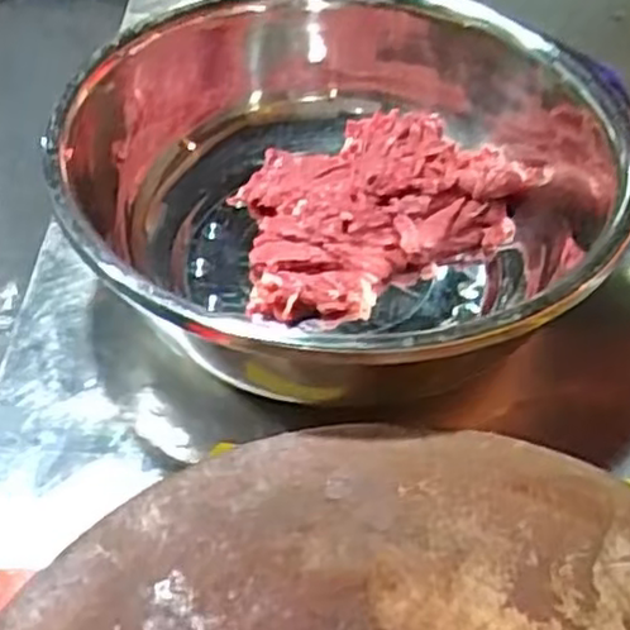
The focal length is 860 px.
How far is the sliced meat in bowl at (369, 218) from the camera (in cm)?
69.6
